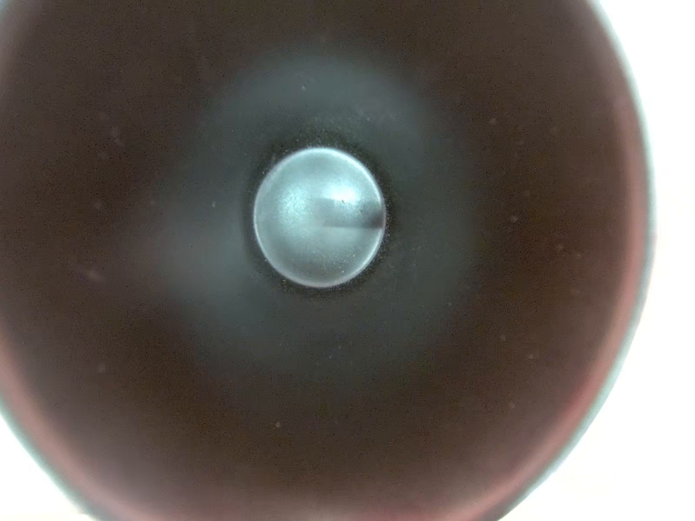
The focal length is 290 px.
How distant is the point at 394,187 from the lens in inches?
4.88

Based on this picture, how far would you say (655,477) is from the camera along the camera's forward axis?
0.584 feet

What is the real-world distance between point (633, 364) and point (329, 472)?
199 mm

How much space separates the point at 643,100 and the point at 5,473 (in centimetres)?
36.7

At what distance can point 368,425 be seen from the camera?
0.240 ft

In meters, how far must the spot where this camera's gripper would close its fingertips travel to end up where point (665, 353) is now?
0.200

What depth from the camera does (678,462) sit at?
0.589 feet

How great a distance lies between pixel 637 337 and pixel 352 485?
0.640 ft

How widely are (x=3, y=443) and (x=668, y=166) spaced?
36.4cm

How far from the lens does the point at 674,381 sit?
175 millimetres

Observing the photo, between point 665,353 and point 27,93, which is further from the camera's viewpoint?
point 665,353

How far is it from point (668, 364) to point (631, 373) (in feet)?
0.080

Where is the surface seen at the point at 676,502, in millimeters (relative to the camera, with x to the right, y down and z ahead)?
(198, 136, 181)

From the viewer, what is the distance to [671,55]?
159 millimetres

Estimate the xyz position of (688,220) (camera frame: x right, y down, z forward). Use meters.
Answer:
(0.191, -0.021, 0.166)

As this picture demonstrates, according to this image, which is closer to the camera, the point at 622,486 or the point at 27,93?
the point at 27,93

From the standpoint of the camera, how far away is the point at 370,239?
0.142 m

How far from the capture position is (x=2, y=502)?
13.8 centimetres

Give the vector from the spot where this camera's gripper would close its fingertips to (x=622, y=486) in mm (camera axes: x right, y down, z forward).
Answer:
(162, 75, 79)

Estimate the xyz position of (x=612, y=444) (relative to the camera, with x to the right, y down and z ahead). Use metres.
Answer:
(0.153, 0.099, 0.172)

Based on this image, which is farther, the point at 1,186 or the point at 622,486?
the point at 622,486

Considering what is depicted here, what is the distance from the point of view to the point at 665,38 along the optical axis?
15.8 centimetres

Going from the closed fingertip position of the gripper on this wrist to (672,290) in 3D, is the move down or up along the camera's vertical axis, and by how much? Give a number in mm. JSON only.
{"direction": "up", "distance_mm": 33}

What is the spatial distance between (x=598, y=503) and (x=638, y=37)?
0.243 m

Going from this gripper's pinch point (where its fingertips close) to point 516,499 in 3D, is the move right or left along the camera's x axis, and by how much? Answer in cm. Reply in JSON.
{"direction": "right", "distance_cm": 3.0}
